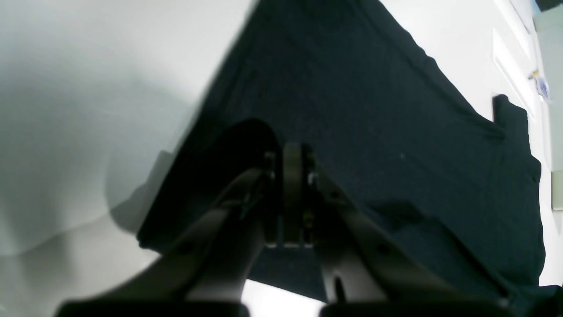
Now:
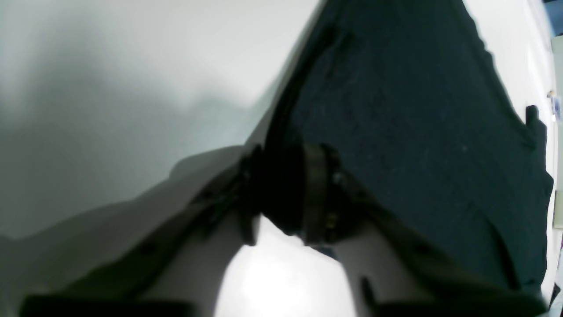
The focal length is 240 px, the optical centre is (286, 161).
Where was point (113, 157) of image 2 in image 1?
[46, 224]
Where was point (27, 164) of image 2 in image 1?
out of view
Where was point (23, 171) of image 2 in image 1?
out of view
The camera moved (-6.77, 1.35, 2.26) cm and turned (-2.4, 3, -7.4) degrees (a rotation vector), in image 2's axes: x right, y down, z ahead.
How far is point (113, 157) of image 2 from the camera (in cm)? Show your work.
In image 1: (46, 224)
Lens distortion: small
With the camera's turn undone = (46, 224) rotated by (2.4, -3, 7.4) degrees = (16, 183)
Disparity in x = 16 - 113 = -97 px
Pixels from centre = 16 - 286 = -270 px
Depth = (focal length * move right - pixels from centre * move ahead) / disparity = (240 * (-6.77) - (-270) * 2.26) / (-97) = (-1624.8 - (-610.2)) / (-97) = -1014.6 / (-97) = 10.5 cm
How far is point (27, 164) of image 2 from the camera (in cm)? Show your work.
In image 1: out of view, so can't triangulate
Estimated depth: about 8.5 cm
